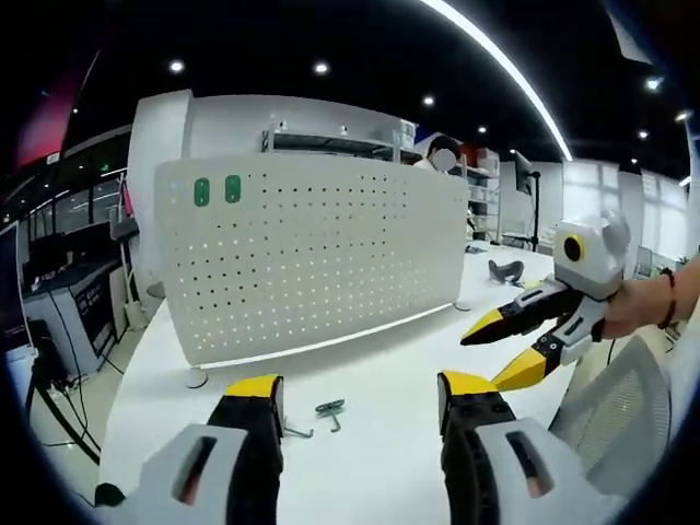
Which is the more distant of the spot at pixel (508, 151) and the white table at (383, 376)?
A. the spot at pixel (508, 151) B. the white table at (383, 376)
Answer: A.
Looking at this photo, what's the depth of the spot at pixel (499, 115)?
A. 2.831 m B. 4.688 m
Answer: A.
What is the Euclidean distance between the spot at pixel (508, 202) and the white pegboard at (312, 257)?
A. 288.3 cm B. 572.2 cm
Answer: B.
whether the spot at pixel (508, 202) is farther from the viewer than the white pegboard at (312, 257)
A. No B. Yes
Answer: B.
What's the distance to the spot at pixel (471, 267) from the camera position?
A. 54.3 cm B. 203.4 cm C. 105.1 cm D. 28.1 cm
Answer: C.
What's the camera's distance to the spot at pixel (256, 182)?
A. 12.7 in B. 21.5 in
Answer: A.
